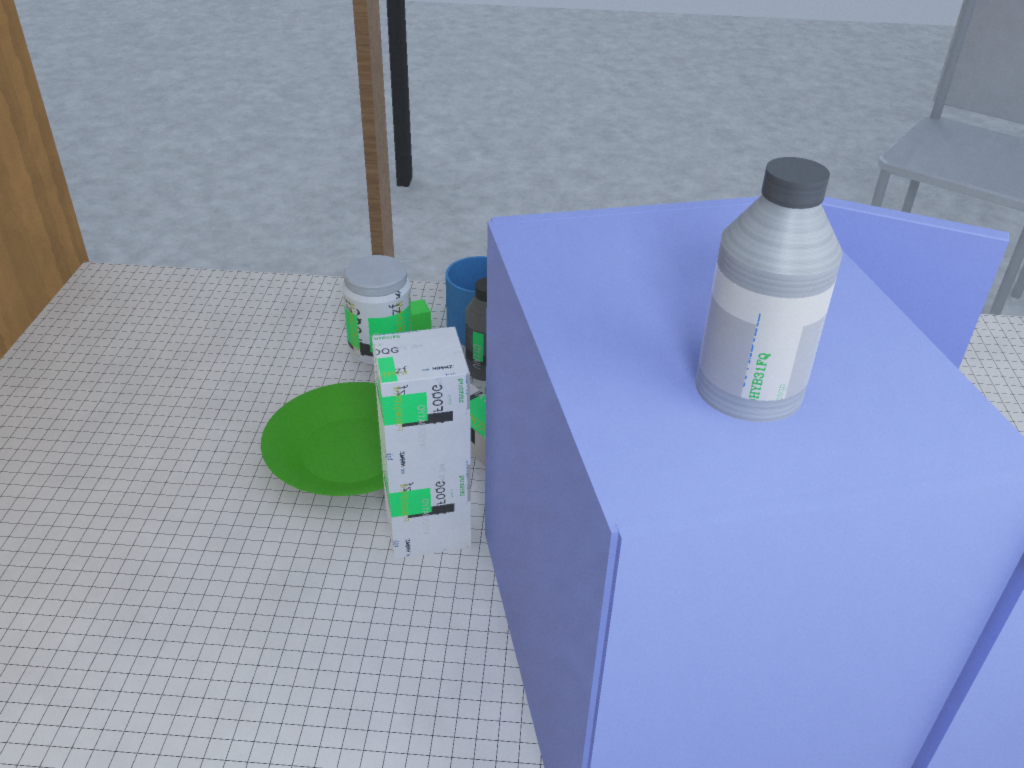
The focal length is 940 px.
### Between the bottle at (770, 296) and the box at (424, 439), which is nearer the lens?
bottle

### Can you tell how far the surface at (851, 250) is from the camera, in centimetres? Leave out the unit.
73.2

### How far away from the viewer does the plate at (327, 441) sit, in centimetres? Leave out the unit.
97.7

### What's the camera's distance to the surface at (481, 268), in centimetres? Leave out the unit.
114.7

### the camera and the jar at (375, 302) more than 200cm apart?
nope

